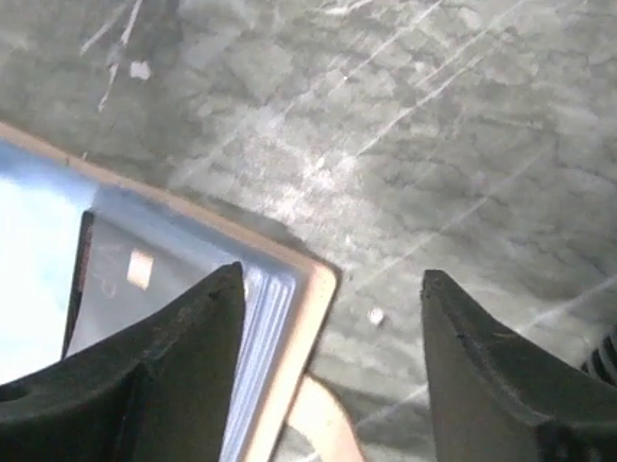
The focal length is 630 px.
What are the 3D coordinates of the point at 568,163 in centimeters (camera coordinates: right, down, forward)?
(7.3, -1.9, 17.1)

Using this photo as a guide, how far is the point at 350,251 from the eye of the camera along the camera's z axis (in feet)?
0.660

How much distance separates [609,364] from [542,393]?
111mm

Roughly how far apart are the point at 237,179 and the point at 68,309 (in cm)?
7.6

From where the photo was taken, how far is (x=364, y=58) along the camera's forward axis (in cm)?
18.1

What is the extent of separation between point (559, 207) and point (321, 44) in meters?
0.084

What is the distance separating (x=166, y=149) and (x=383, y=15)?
8.5 cm

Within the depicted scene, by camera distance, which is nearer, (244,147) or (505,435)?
(505,435)

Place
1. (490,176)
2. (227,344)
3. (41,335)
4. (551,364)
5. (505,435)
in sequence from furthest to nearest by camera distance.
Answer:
(41,335), (490,176), (227,344), (551,364), (505,435)

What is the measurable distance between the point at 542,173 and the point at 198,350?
114mm

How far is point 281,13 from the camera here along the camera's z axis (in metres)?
0.185

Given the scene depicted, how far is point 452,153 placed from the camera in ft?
0.593

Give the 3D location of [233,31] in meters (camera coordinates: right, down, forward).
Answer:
(-0.023, -0.062, 0.192)

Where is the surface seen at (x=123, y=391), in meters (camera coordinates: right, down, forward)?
(-0.022, 0.020, 0.079)

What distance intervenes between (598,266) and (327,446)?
4.21 inches

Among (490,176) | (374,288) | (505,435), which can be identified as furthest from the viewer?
(374,288)

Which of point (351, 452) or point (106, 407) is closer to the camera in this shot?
point (106, 407)

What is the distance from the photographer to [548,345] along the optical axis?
189 millimetres

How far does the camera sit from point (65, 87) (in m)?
0.218

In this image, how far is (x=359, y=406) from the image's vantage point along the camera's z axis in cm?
21.8

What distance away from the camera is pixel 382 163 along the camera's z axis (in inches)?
7.44

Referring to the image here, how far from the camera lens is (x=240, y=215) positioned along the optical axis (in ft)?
0.691

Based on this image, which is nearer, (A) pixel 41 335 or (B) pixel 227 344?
(B) pixel 227 344
